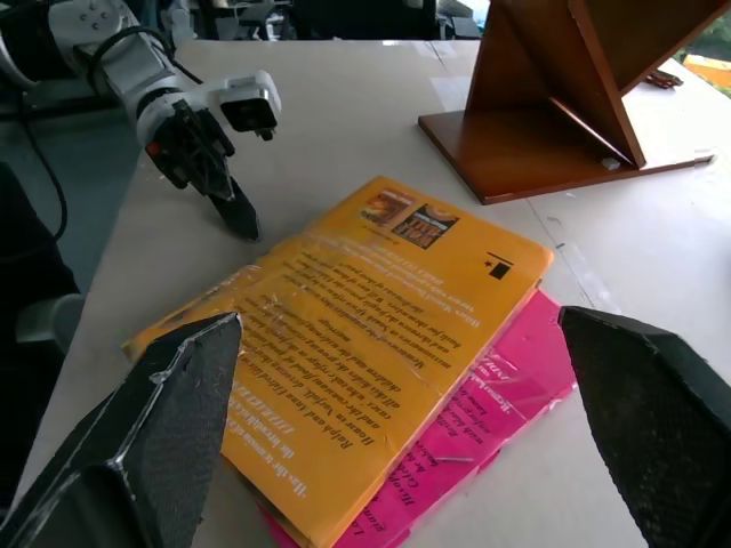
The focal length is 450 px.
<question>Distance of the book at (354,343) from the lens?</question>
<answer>The book at (354,343) sits about 10.3 in away.</answer>
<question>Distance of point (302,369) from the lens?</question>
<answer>Point (302,369) sits about 9.9 in away.</answer>
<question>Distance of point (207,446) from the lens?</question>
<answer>Point (207,446) sits about 3.1 in away.</answer>
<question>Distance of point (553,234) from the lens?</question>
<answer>Point (553,234) sits about 16.1 in away.</answer>
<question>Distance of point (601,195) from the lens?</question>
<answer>Point (601,195) sits about 17.9 in away.</answer>
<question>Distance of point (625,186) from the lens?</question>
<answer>Point (625,186) sits about 18.4 in away.</answer>
